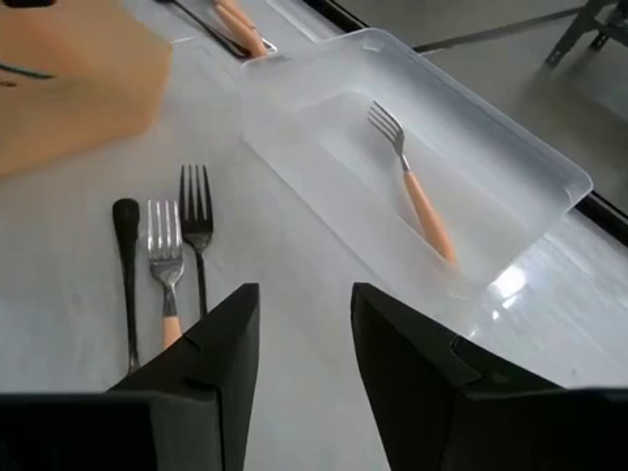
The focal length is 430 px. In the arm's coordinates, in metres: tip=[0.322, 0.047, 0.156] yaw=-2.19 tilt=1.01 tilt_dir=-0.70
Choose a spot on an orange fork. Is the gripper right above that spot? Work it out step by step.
Orange fork: pixel (421, 208)
Going straight down, the gripper lands at: (257, 439)
Gap right in the image ≈ 0.135 m
Gap up in the image ≈ 0.182 m
Image right, in the arm's axes = (cos(yaw), sin(yaw)) = (cos(-2.19), sin(-2.19)) = (-0.580, -0.814)
Image up, in the arm's axes = (-sin(yaw), cos(yaw)) = (0.814, -0.580)
Move = gap right × image right + gap up × image up = 0.135 × (-0.580, -0.814) + 0.182 × (0.814, -0.580) = (0.070, -0.215) m
Goal = tip + move = (0.322, 0.047) + (0.070, -0.215) = (0.392, -0.168) m
Length of the move = √(0.070² + (-0.215)²) = 0.226 m
Lined up (within 0.02 m)? 0.226 ≥ 0.02, so no
